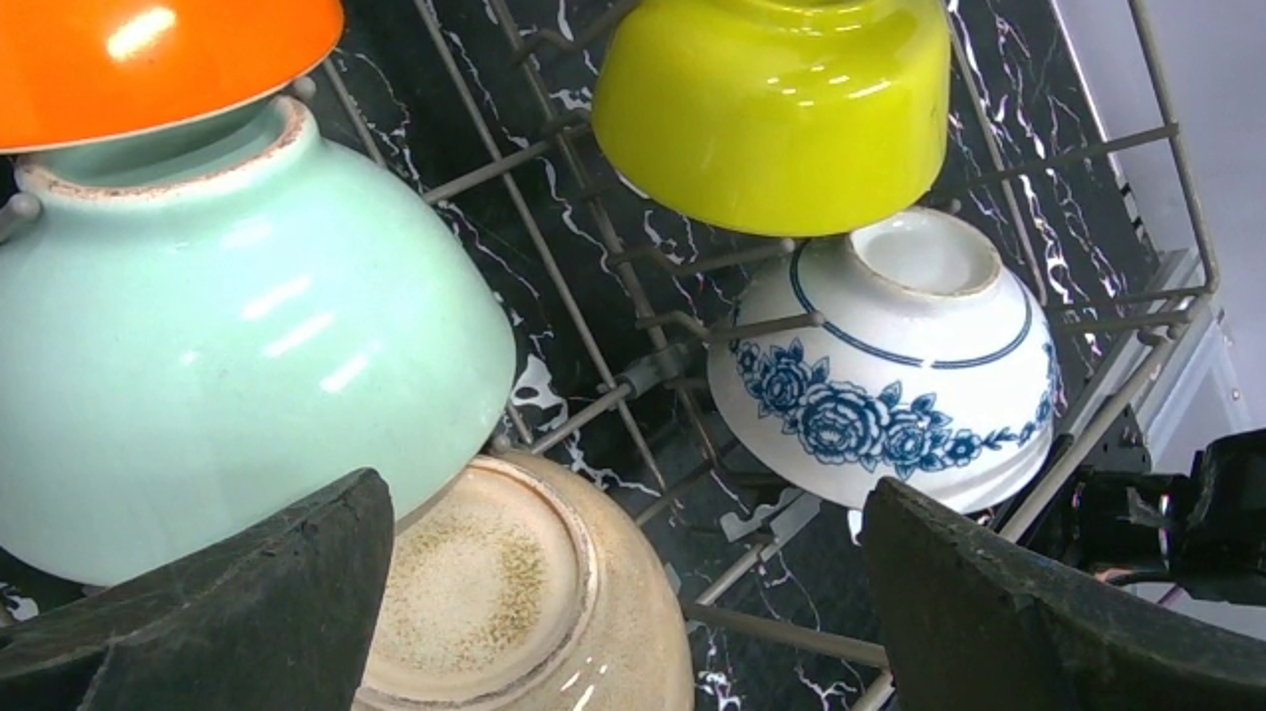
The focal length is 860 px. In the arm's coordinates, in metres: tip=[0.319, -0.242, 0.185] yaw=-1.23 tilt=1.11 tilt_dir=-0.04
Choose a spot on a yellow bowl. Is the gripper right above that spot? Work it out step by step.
Yellow bowl: pixel (772, 94)
Going straight down, the gripper lands at: (494, 485)
Error right in the picture ~ 0.066 m
Error up in the picture ~ 0.101 m
Picture right, in the arm's axes = (cos(yaw), sin(yaw)) = (cos(-1.23), sin(-1.23)) = (0.334, -0.942)
Picture up, in the arm's axes = (-sin(yaw), cos(yaw)) = (0.942, 0.334)
Move = error right * picture right + error up * picture up = 0.066 * (0.334, -0.942) + 0.101 * (0.942, 0.334) = (0.117, -0.028) m
Goal = tip + move = (0.319, -0.242) + (0.117, -0.028) = (0.436, -0.270) m
Distance to move = sqrt(0.117**2 + (-0.028)**2) = 0.120 m
Lined up (within 0.02 m)? 0.120 >= 0.02, so no
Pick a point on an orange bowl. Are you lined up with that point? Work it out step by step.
Orange bowl: pixel (36, 24)
Going straight down, the gripper lands at: (494, 485)
Error right in the picture ~ -0.088 m
Error up in the picture ~ 0.078 m
Picture right, in the arm's axes = (cos(yaw), sin(yaw)) = (cos(-1.23), sin(-1.23)) = (0.334, -0.942)
Picture up, in the arm's axes = (-sin(yaw), cos(yaw)) = (0.942, 0.334)
Move = error right * picture right + error up * picture up = -0.088 * (0.334, -0.942) + 0.078 * (0.942, 0.334) = (0.044, 0.109) m
Goal = tip + move = (0.319, -0.242) + (0.044, 0.109) = (0.363, -0.133) m
Distance to move = sqrt(0.044**2 + 0.109**2) = 0.118 m
Lined up (within 0.02 m)? 0.118 >= 0.02, so no
